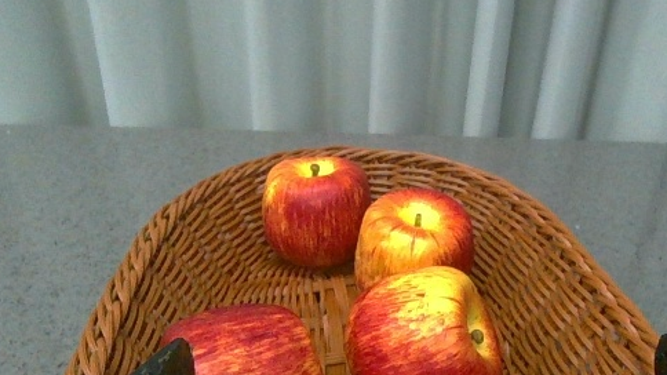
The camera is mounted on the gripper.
| the wicker basket @ (x=573, y=302) left/right of gripper | right |
| forward reach from the gripper tips to the wicker basket @ (x=573, y=302) | 139 millimetres |
